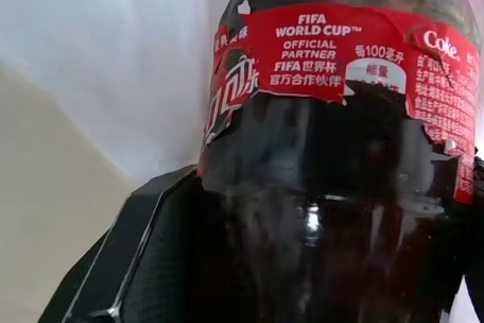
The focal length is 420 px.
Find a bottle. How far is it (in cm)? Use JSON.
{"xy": [338, 162], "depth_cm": 6.7}
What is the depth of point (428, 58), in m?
0.07
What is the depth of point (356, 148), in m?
0.07
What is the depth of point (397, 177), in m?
0.07
